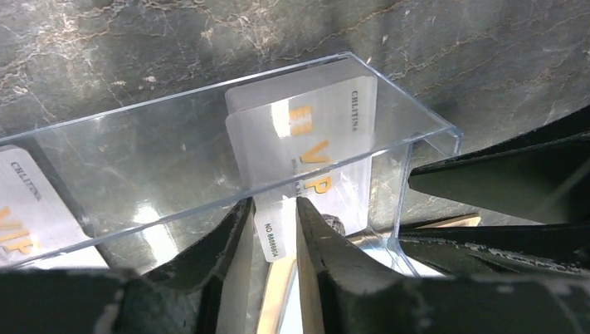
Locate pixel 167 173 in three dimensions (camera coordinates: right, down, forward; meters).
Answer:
(-0.055, 0.003, 0.152)

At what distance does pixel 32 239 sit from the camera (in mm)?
147

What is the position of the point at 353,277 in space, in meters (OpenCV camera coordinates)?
(0.011, 0.022, 0.072)

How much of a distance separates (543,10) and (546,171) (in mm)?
76

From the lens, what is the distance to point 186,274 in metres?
0.073

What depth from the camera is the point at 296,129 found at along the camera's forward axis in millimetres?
134

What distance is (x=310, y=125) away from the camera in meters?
0.135

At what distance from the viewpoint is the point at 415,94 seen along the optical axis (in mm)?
174

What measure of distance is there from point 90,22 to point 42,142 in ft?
0.160

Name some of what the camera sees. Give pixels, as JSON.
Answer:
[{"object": "clear plastic tray", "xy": [169, 126]}]

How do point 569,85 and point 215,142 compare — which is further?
point 569,85

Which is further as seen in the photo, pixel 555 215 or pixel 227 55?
pixel 555 215

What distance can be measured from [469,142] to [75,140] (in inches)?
7.88

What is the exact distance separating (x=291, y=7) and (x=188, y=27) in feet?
0.122

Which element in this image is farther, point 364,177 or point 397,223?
point 397,223

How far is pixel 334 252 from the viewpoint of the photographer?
9.0 cm

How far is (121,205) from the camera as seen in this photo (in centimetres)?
15.4

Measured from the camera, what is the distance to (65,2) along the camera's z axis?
10.3cm
